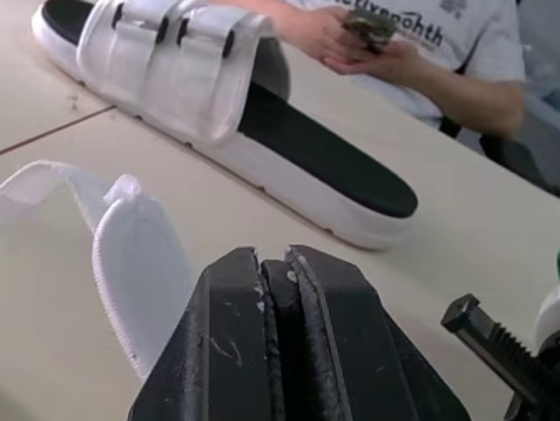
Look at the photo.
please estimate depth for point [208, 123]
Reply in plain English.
From where the picture was taken, point [208, 123] is about 37.3 centimetres away.
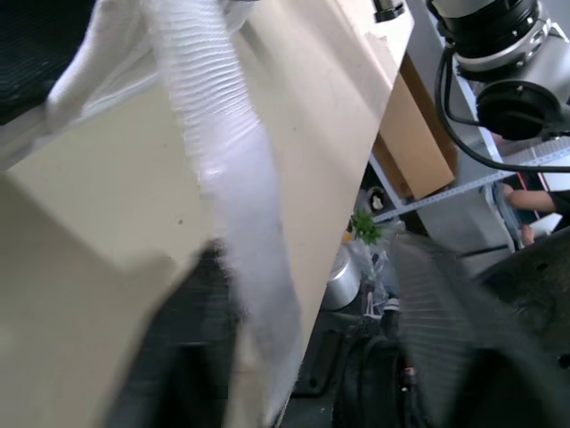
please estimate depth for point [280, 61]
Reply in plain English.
From where the picture was taken, point [280, 61] is about 22.0 centimetres away.
